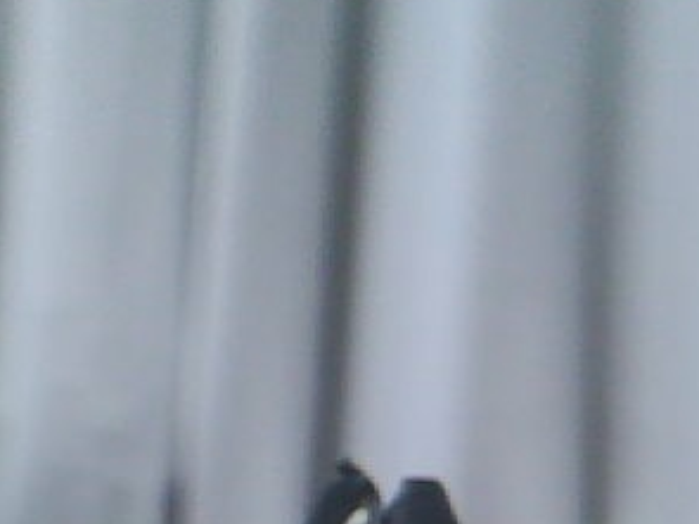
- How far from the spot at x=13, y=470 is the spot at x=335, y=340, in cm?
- ~20.7 centimetres
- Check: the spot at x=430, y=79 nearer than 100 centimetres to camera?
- Yes
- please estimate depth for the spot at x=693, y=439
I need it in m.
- ~0.636 metres
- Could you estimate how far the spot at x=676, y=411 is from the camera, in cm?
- ~63.8 centimetres
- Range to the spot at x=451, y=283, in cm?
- ~65.1 centimetres
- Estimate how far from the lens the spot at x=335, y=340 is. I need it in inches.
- ~27.0 inches
